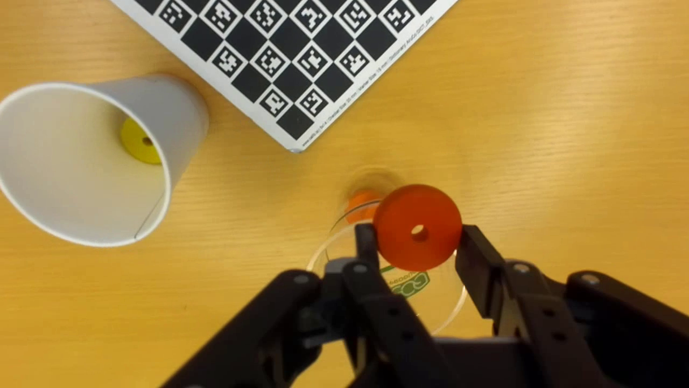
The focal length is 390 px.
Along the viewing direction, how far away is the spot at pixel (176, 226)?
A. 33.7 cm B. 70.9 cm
A
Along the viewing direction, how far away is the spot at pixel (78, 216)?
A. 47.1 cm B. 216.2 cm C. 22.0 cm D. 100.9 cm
C
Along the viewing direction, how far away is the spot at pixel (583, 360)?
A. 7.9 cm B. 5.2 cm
A
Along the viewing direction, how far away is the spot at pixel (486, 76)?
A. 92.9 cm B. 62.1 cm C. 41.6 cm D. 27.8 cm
D
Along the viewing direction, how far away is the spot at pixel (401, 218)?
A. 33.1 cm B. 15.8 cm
B
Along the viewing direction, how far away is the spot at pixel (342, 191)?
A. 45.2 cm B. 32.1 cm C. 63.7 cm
B
